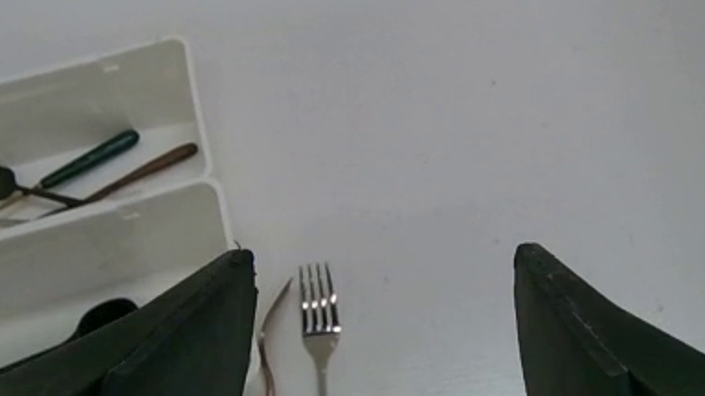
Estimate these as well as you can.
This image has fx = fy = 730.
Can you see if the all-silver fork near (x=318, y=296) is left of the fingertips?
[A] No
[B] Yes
B
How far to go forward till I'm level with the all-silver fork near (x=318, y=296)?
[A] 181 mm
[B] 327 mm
A
